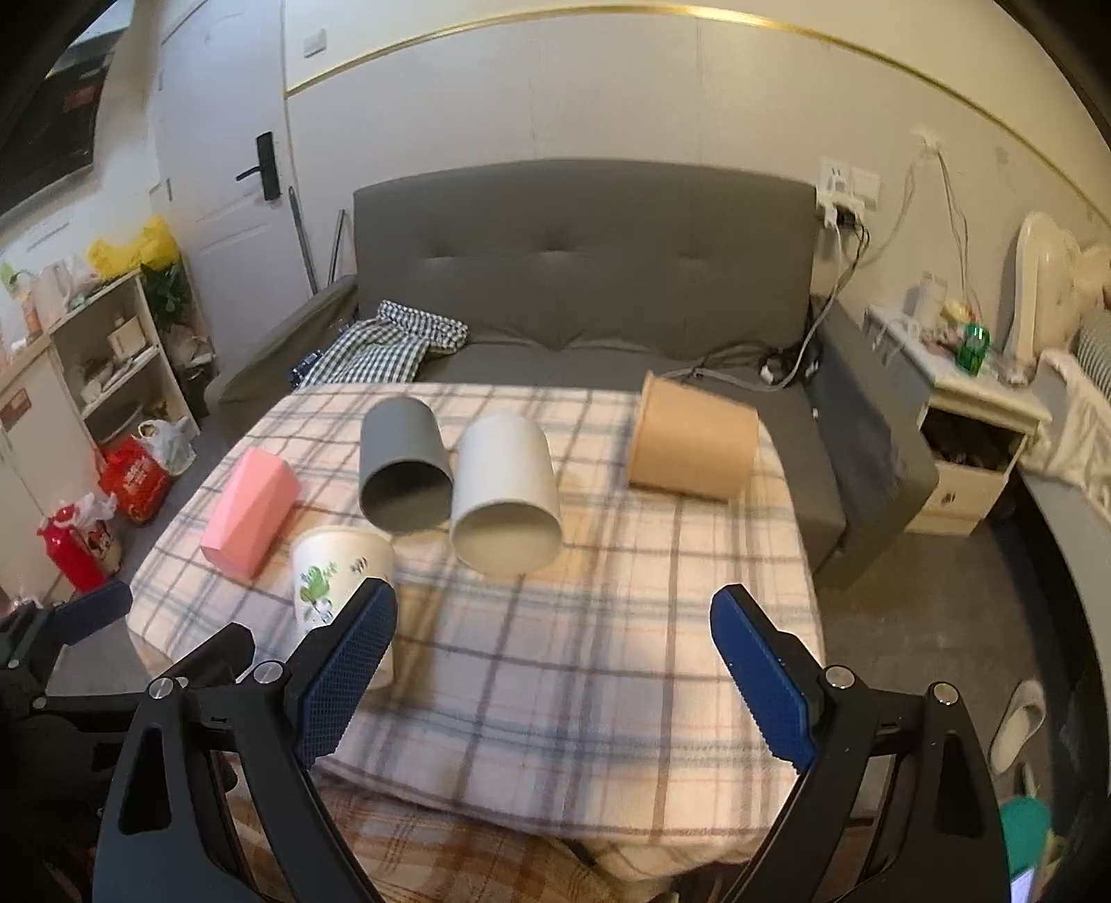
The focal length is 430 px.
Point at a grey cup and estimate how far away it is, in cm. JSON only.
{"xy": [403, 456], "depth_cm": 26.7}
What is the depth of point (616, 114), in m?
0.707
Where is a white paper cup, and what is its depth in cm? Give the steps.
Position in the image: (507, 528)
Opposite edges: (506, 412), (506, 574)
Span in pixels = 574 − 412 = 162 px
Actual span ≈ 11.1 cm
Distance from the camera = focal length × actual span / span in pixels = 430 × 11.1 / 162 = 29.5 cm
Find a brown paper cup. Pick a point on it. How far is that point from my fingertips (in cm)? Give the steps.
Where the fingertips would meet: at (559, 585), depth ≈ 12.9 cm
Brown paper cup: at (696, 440), depth ≈ 27.6 cm
Ahead = object depth − fingertip depth = 27.6 − 12.9 = 14.7 cm
Right of the fingertips ≈ 9.3 cm
Down from the fingertips ≈ -5.4 cm
Distance = √(ahead² + right² + down²) = √(14.7² + 9.3² + (-5.4)²) = 18.2 cm
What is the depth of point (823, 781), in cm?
4.2
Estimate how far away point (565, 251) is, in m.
0.853
